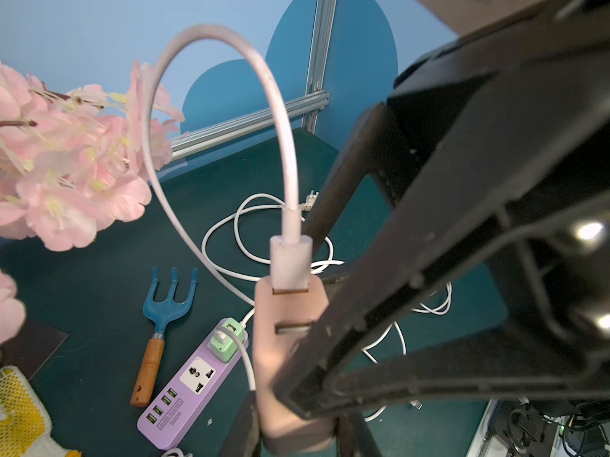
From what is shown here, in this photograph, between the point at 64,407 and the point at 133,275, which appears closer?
the point at 64,407

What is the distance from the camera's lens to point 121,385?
31.4 cm

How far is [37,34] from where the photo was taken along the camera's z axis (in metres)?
0.357

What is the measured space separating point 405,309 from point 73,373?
1.463ft

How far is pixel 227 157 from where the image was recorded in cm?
65.0

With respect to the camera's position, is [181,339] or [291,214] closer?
[291,214]

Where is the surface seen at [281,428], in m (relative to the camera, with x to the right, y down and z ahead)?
(-0.008, 0.059, 0.077)

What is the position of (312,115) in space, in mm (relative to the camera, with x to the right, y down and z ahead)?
(20, -312, 796)

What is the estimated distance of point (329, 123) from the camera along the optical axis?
798 millimetres

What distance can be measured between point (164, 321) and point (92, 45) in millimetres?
411

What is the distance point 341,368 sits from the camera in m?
0.068

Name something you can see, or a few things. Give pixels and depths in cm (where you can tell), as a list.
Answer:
- white cable (275, 91)
- peach USB charger block (283, 308)
- purple power strip (187, 415): 28.1 cm
- green adapter (227, 340): 31.2 cm

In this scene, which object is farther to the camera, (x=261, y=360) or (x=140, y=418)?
(x=140, y=418)

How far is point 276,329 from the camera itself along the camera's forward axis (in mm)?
88

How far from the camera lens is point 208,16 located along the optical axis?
1.621 feet

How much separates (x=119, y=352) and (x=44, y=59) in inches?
16.07

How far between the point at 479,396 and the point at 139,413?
38.9 cm

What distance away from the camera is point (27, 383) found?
0.293 meters
